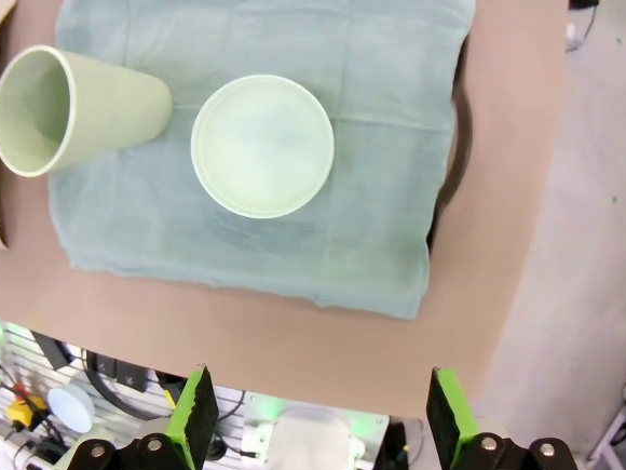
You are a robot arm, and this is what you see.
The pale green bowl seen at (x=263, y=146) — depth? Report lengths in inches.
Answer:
12.8 in.
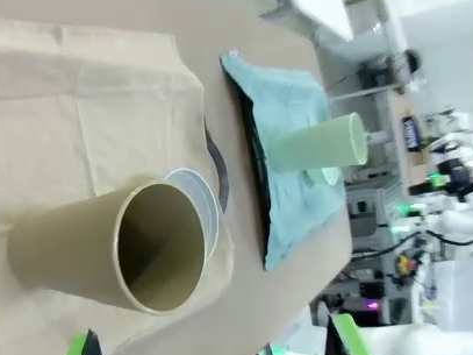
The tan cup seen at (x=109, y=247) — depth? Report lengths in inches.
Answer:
9.2 in.
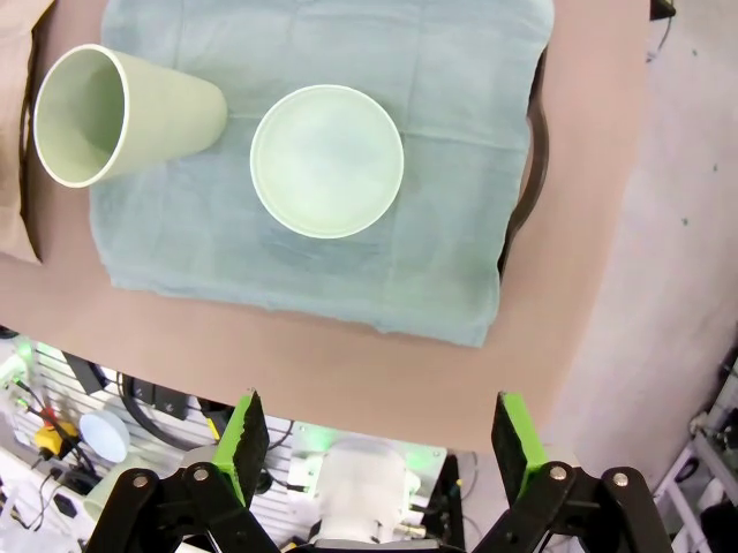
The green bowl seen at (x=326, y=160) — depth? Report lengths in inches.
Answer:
13.0 in.
